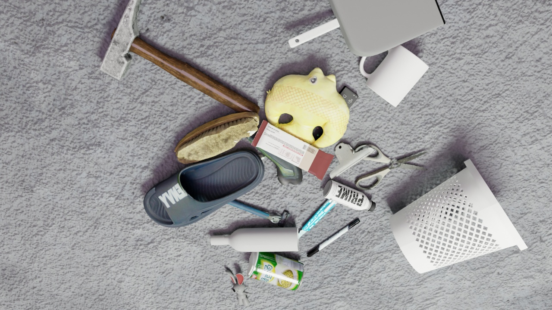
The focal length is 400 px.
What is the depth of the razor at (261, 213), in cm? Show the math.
Edges: (233, 200), (285, 222)
Physical size across the view ≈ 12.4 cm
Apparent size = √((285 - 233)² + (222 - 200)²) = 56 px
Depth = focal length × physical size / apparent size = 400 × 12.4 / 56 = 88.6 cm
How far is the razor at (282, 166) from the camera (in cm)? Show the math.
Edges: (247, 138), (301, 182)
Physical size across the view ≈ 14.3 cm
Apparent size = √((301 - 247)² + (182 - 138)²) = 70 px
Depth = focal length × physical size / apparent size = 400 × 14.3 / 70 = 81.7 cm
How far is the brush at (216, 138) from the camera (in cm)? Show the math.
Edges: (175, 155), (259, 117)
Physical size across the view ≈ 18.1 cm
Apparent size = √((259 - 175)² + (155 - 117)²) = 92 px
Depth = focal length × physical size / apparent size = 400 × 18.1 / 92 = 78.7 cm
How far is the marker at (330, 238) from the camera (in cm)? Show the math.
Edges: (306, 256), (359, 219)
Physical size across the view ≈ 14.8 cm
Apparent size = √((359 - 306)² + (256 - 219)²) = 65 px
Depth = focal length × physical size / apparent size = 400 × 14.8 / 65 = 91.1 cm
